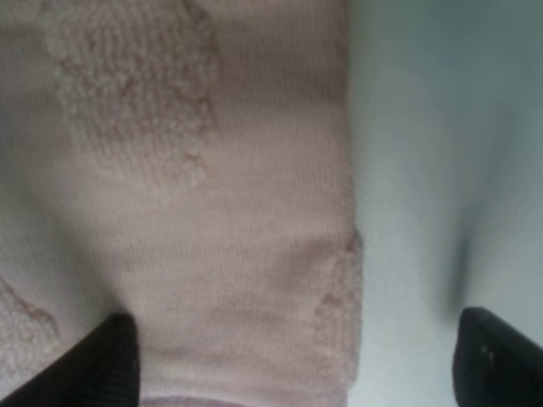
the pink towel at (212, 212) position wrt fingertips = Left: 1.7 cm, up: 3.1 cm, forward: 0.2 cm.
